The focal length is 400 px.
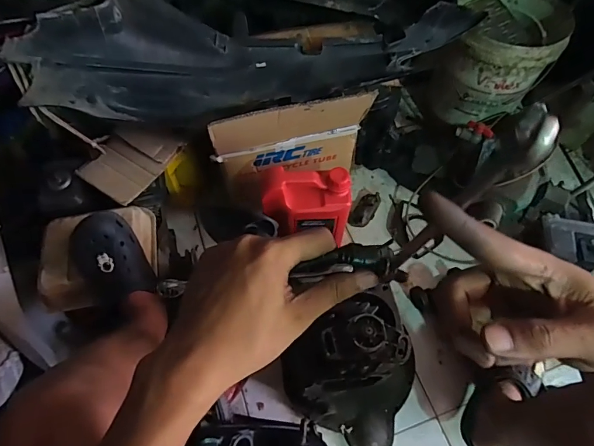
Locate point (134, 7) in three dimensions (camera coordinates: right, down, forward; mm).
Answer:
(-330, -435, 791)

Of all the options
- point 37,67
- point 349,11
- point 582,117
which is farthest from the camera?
point 582,117

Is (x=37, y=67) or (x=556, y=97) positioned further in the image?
(x=556, y=97)

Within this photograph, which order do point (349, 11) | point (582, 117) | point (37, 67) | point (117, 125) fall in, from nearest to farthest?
point (37, 67), point (117, 125), point (349, 11), point (582, 117)

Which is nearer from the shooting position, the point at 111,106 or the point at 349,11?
the point at 111,106

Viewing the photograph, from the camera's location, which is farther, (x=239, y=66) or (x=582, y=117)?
(x=582, y=117)

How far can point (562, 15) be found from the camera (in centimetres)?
115.5

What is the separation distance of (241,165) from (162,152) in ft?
0.635

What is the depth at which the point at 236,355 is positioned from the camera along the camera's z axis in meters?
0.251

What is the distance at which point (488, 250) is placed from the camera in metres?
0.221

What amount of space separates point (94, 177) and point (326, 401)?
2.337 ft

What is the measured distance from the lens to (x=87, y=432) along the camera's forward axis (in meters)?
0.273

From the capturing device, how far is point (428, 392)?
968 millimetres

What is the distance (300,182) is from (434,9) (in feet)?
1.721

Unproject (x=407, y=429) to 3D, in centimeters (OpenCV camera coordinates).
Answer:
(25.5, 47.3, 93.6)

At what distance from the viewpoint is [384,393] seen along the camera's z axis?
92.3cm

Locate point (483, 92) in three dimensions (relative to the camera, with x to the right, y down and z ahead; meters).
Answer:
(0.552, -0.387, 1.179)

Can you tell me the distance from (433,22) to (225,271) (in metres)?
0.946

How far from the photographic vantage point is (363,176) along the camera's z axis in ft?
4.232

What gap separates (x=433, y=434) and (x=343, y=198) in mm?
578

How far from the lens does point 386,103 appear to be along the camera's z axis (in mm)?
1279

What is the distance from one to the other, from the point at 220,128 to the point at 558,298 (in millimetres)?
675

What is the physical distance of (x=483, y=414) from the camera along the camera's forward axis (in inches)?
30.11
